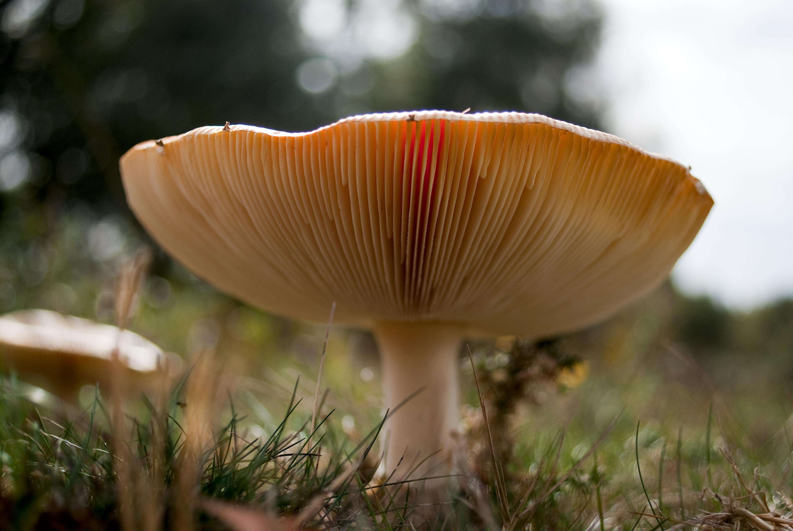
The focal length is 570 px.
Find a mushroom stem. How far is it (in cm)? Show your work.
Pixel: (428, 390)
Edge pixels: (419, 323), (419, 477)
Apparent size = 477 - 323 = 154 px
Physical size ≈ 4.5 cm
Distance = focal length · physical size / apparent size = 570 · 4.5 / 154 = 16.7 cm
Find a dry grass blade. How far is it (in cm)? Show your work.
Pixel: (492, 449)
Edge pixels: (469, 346), (507, 521)
Apparent size = √((507 - 469)² + (521 - 346)²) = 179 px
Physical size ≈ 3.7 cm
Distance = focal length · physical size / apparent size = 570 · 3.7 / 179 = 11.8 cm
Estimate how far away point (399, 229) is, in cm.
13.2
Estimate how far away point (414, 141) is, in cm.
11.2
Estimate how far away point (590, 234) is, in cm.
13.0
